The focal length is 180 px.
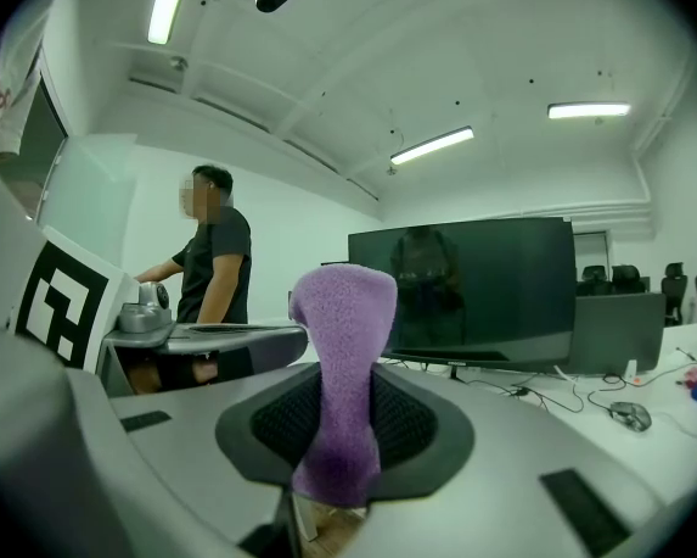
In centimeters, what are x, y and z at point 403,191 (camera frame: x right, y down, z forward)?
(122.1, -192.6, 375.2)

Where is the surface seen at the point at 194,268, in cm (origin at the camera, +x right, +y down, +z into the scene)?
(-59.8, -3.6, 58.6)

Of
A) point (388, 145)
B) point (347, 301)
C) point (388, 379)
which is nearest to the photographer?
point (388, 379)

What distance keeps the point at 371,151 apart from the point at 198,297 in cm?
350.8

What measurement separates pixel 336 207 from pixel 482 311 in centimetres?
324.1

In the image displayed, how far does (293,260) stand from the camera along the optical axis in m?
2.539

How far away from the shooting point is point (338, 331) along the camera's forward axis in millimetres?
100

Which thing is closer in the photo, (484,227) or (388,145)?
(484,227)

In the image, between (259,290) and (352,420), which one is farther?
(259,290)

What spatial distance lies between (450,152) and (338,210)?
2299 millimetres

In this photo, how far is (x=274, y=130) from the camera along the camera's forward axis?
89.58 inches

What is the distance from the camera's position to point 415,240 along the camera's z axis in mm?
457

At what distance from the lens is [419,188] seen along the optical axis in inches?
136.49

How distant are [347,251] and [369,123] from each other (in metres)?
2.173

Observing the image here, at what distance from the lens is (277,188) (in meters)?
2.439

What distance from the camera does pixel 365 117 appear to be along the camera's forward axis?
2.189 m

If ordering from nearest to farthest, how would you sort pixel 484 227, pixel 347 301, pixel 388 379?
pixel 388 379 < pixel 347 301 < pixel 484 227

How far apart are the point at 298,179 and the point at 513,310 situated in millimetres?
3141

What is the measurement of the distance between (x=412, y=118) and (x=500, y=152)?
1.610 m

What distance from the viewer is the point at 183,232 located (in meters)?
1.565

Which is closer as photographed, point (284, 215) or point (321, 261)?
point (284, 215)

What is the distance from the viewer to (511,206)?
2.286 meters

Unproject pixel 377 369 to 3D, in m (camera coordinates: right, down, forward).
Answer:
(0.016, 0.050, 0.095)
